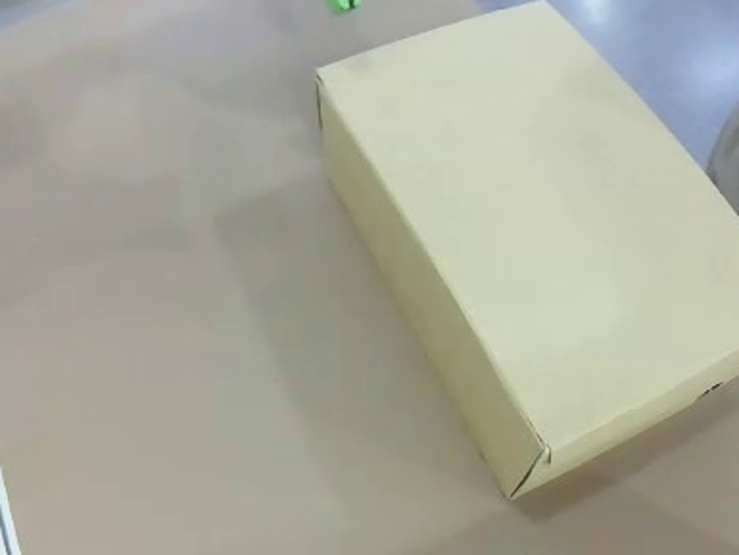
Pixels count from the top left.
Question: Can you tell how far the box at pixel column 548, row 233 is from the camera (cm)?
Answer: about 43.9 centimeters

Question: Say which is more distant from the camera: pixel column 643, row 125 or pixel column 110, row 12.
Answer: pixel column 110, row 12

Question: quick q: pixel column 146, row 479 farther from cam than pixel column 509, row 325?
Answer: yep

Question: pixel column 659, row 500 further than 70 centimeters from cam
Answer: nope

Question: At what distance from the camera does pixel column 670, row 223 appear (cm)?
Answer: about 44.1 centimeters

